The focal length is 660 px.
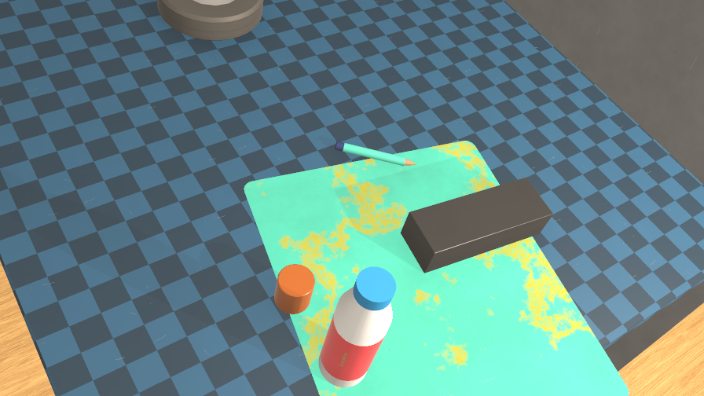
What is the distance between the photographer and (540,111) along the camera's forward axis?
0.856 meters

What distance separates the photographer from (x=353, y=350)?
0.524 metres

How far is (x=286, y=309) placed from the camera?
0.610 metres

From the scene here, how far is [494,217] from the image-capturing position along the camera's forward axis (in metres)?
0.682

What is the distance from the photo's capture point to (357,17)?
0.906 m

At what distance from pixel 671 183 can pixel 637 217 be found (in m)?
0.087

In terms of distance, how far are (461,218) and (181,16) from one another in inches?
16.40

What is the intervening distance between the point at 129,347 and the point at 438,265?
0.994 ft

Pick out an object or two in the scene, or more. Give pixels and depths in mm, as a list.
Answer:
- pen (372, 154): 746 mm
- block (474, 224): 672 mm
- bottle (357, 328): 500 mm
- cylinder (294, 288): 594 mm

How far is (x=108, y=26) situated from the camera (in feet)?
2.645

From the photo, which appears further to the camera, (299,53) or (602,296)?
(299,53)

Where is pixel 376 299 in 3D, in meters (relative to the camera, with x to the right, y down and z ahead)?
(0.018, 0.073, 0.477)

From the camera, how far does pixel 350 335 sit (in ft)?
1.666

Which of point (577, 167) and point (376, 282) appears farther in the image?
point (577, 167)

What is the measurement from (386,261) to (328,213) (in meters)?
0.080

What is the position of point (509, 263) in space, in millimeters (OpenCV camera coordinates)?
(166, 69, 698)

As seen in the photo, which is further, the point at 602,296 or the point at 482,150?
the point at 482,150

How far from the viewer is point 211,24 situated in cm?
80.1
